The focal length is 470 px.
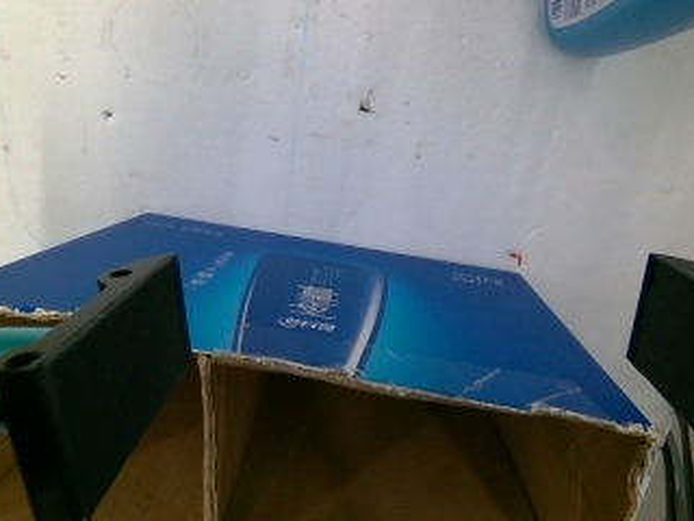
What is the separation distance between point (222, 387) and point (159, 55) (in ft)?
0.678

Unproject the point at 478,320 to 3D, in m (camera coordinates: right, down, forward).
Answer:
(0.060, 0.027, 0.214)

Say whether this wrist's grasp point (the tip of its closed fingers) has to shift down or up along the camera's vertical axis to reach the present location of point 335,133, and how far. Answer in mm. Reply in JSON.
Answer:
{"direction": "up", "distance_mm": 85}

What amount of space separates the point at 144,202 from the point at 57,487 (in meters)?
0.266

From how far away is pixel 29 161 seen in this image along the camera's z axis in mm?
301

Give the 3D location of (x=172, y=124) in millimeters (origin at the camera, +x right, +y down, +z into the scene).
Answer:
(-105, -82, 290)

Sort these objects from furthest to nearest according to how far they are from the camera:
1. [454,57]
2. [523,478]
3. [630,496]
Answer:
[454,57] → [523,478] → [630,496]

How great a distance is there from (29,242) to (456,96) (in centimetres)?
28.9

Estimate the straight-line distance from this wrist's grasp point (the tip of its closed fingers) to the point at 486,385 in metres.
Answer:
0.065

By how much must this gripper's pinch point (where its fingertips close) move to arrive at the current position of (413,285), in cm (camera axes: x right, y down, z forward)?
(2.1, 0.6, 13.3)

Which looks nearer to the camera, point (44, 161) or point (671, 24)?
point (671, 24)

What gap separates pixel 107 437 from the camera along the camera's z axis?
0.072 m

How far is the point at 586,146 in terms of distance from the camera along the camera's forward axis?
28.2cm

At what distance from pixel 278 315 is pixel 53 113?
0.712 ft

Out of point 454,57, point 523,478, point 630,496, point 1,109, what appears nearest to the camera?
point 630,496

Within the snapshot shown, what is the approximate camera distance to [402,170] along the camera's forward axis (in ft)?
0.956

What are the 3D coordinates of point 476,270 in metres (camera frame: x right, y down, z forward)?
(0.082, 0.006, 0.295)

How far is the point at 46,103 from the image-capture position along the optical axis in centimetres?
29.0

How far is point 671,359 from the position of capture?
87 millimetres

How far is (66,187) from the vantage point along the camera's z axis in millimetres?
304

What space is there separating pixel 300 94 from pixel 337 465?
21.0 centimetres

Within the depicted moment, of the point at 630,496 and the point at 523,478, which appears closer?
the point at 630,496

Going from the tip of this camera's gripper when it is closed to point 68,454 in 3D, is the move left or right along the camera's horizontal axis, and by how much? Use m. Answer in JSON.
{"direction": "left", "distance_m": 0.051}

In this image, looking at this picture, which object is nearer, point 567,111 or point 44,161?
point 567,111

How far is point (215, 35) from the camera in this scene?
274mm

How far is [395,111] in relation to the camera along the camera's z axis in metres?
0.282

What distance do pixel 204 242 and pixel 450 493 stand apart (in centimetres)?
18.5
